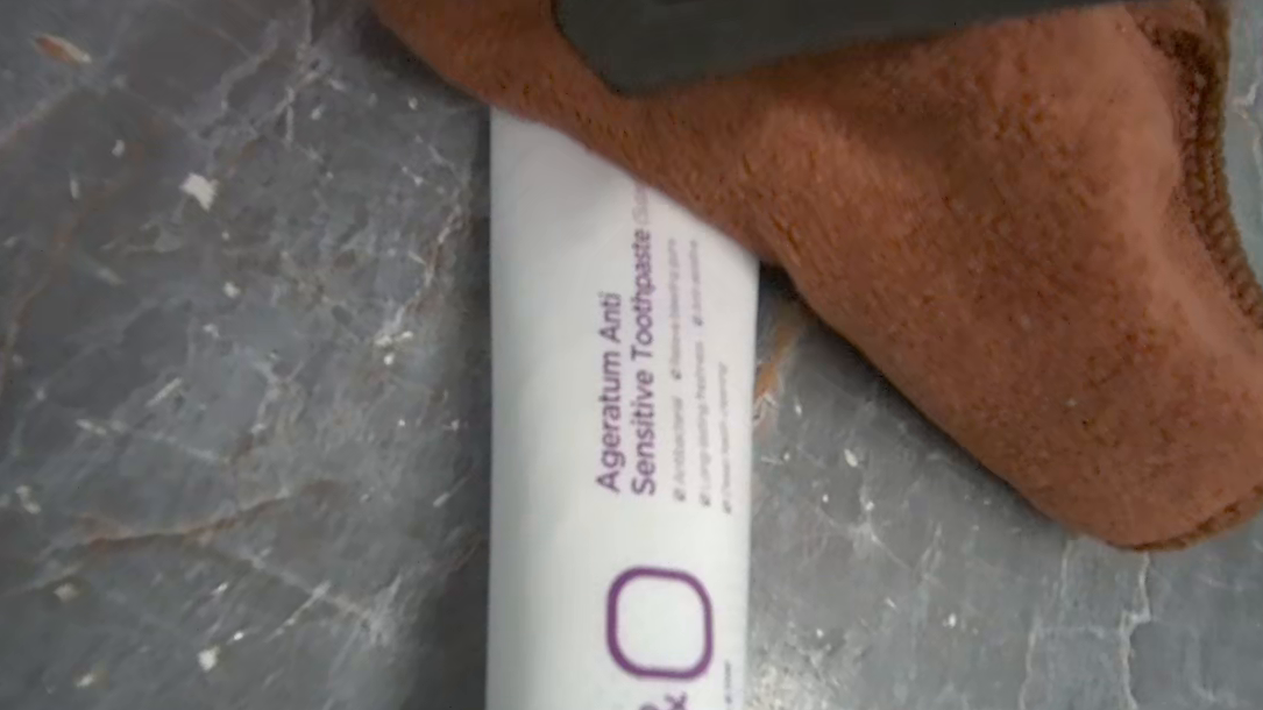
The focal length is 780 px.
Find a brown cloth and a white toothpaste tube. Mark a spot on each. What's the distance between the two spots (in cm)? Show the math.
Brown cloth: pixel (978, 186), depth: about 10.4 cm
White toothpaste tube: pixel (621, 288), depth: about 10.2 cm
Offset across the image: about 5.0 cm
Depth offset = 10.4 - 10.2 = 0.2 cm
Distance = sqrt(offset across the image^2 + depth offset^2) = sqrt(5.0^2 + 0.2^2) = 5.0 cm
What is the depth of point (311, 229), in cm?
11.2
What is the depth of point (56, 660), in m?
0.090
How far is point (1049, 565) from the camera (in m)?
0.144
